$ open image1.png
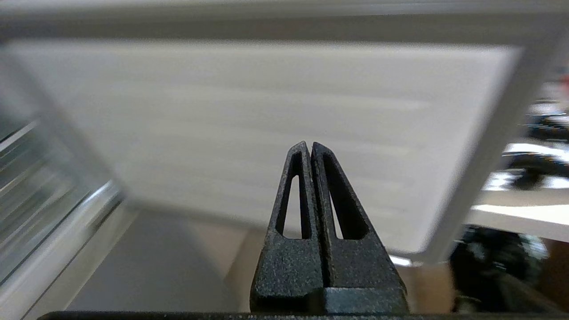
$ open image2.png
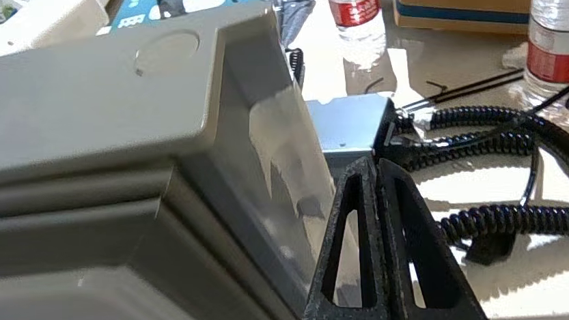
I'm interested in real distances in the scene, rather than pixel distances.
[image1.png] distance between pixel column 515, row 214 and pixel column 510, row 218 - 0.9cm.
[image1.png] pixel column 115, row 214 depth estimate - 56.5cm.
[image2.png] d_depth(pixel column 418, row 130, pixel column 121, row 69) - 29.8cm.
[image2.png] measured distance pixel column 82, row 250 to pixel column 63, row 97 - 4.4cm.
